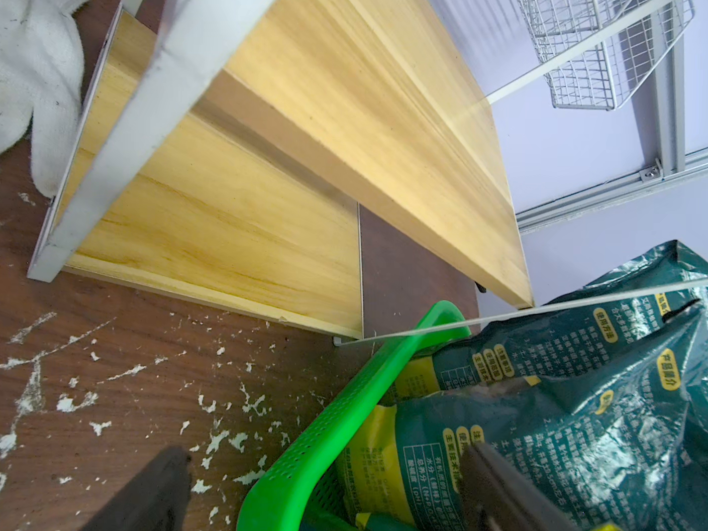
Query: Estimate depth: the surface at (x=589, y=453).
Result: 0.22m.
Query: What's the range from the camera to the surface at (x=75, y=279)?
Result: 0.21m.
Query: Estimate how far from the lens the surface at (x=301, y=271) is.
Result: 0.33m.
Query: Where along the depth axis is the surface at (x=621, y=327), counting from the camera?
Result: 0.26m.
